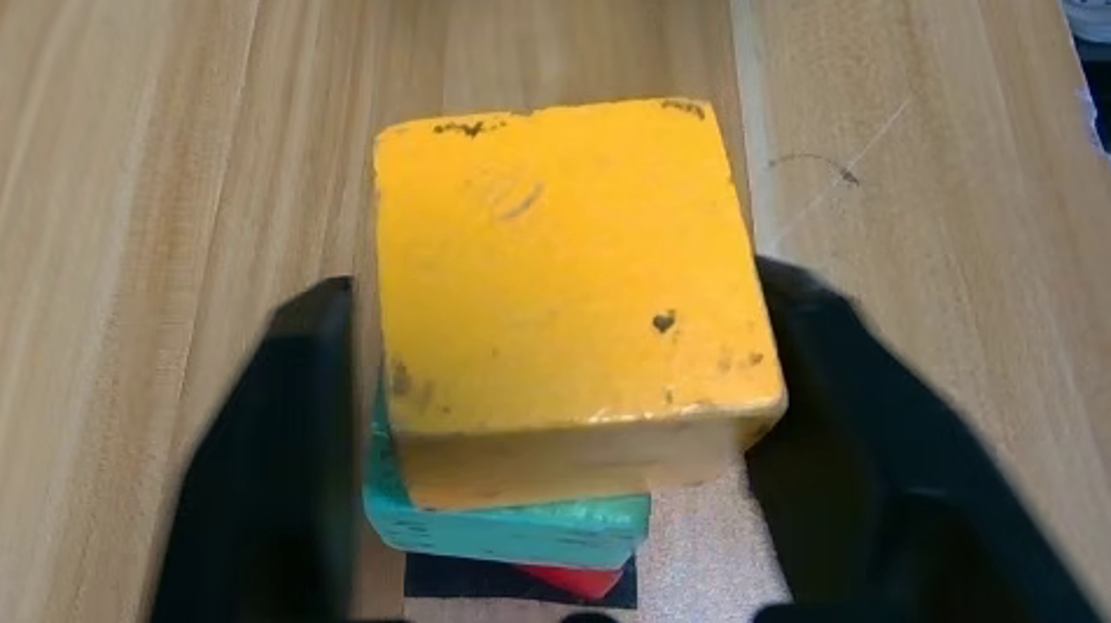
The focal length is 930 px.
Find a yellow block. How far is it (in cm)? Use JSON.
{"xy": [570, 292], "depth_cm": 10.1}
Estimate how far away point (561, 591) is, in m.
0.194
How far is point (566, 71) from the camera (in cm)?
25.8
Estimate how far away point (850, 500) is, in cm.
8.5
